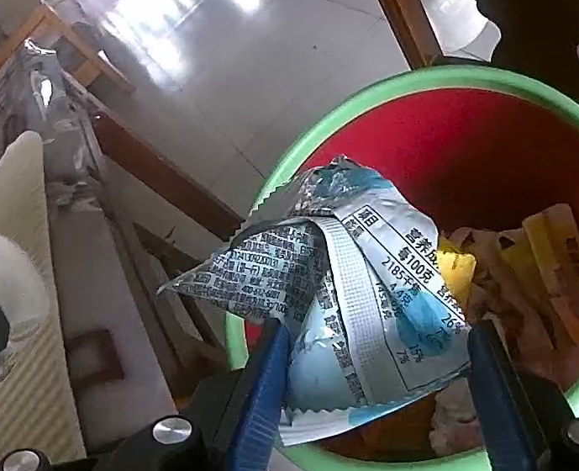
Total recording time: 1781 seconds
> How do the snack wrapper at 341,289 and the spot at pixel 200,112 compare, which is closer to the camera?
the snack wrapper at 341,289
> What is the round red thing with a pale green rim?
A bowl or bin
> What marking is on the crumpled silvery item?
It has small dark printed letters and numbers on it.
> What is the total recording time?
1781 seconds
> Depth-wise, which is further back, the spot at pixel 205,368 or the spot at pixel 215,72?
the spot at pixel 215,72
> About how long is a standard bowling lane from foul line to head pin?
It is about 60 feet, or roughly 18 metres, long.
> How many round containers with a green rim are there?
Just one
